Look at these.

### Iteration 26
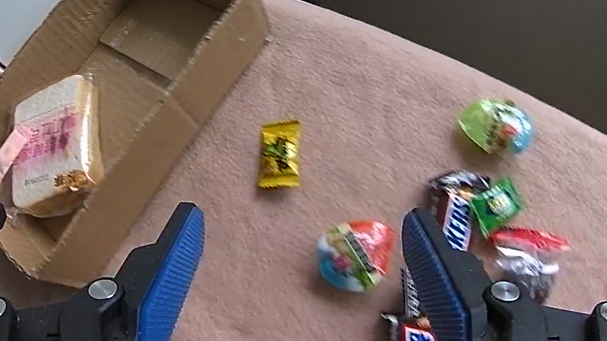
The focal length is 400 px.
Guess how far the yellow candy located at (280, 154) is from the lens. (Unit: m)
0.259

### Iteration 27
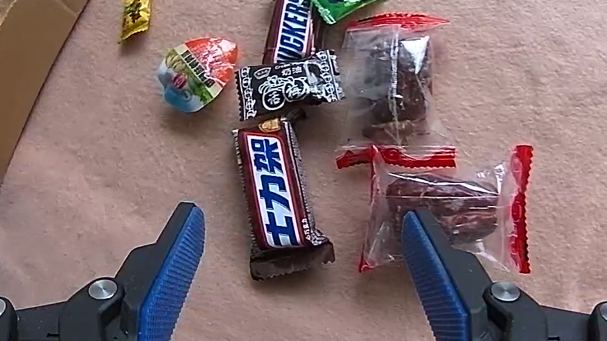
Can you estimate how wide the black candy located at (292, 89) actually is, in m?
0.021
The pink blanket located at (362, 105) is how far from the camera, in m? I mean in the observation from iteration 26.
0.275
